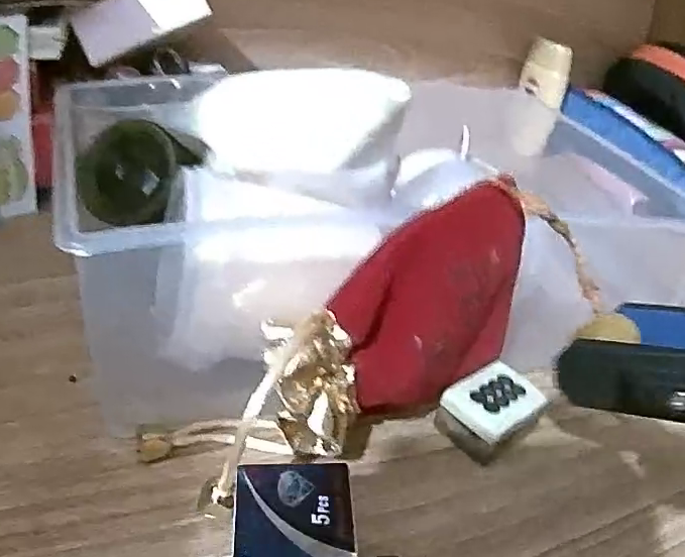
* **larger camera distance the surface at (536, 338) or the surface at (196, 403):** the surface at (536, 338)
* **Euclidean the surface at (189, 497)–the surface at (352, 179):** 114 mm
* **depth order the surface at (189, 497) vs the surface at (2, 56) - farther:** the surface at (2, 56)
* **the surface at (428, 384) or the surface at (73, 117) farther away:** the surface at (73, 117)
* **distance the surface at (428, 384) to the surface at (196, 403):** 71 mm
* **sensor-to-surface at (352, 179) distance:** 205 mm
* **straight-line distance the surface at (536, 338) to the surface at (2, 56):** 269 mm
